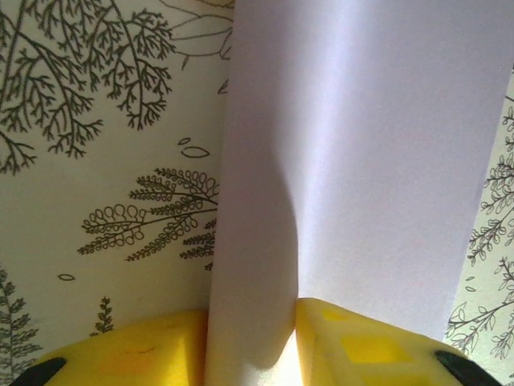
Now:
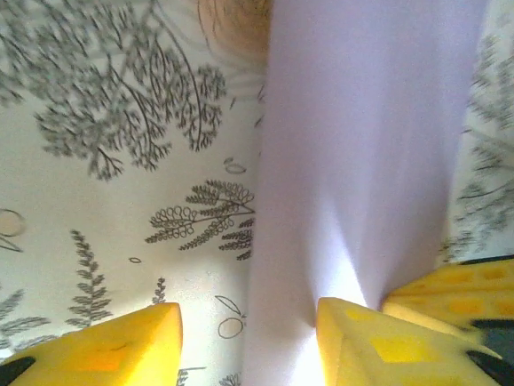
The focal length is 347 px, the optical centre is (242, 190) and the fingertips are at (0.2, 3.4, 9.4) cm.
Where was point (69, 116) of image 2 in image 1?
out of view
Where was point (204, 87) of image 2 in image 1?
[143, 41]
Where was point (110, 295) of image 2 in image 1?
[36, 324]
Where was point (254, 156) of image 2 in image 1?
[219, 134]
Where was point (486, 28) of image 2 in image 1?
out of view
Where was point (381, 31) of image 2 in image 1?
out of view
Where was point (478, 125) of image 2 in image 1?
out of view
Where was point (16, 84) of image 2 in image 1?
out of view
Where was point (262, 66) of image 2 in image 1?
[224, 11]
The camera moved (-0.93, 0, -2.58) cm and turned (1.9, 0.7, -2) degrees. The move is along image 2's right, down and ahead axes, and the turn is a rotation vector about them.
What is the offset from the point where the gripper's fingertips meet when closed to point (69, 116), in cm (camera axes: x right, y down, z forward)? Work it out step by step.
In image 1: out of view, so can't triangulate
Estimated depth ~ 8.7 cm
Right of the camera = (x - centre x) * depth / focal length = (69 - 242) * 8.7 / 347 = -4.3 cm
Down from the camera = (y - centre y) * depth / focal length = (116 - 190) * 8.7 / 347 = -1.9 cm
Offset = (right, down, depth) - fingertips = (-4.3, -1.9, 8.7) - (0.2, 3.4, 9.4) = (-4.5, -5.3, -0.7) cm
Would the fingertips close on that exact spot? no
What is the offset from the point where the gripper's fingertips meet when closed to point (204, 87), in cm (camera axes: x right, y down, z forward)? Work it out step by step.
In image 1: (143, 41)
Lens distortion: small
With the camera's turn undone = (143, 41) rotated by (-1.9, -0.7, 2) degrees = (145, 51)
Shift in x = 145 - 204 = -59 px
Pixels from centre = 145 - 242 = -97 px
Depth = (focal length * move right - pixels from centre * move ahead) / shift = (347 * (-0.93) - (-97) * (-2.58)) / (-59) = (-322.71 - 250.26) / (-59) = -572.97 / (-59) = 9.7 cm
Right of the camera = (x - centre x) * depth / focal length = (204 - 242) * 9.7 / 347 = -1.1 cm
Down from the camera = (y - centre y) * depth / focal length = (87 - 190) * 9.7 / 347 = -2.9 cm
Offset = (right, down, depth) - fingertips = (-1.1, -2.9, 9.7) - (0.2, 3.4, 9.4) = (-1.3, -6.3, 0.3) cm
Would the fingertips close on that exact spot? no
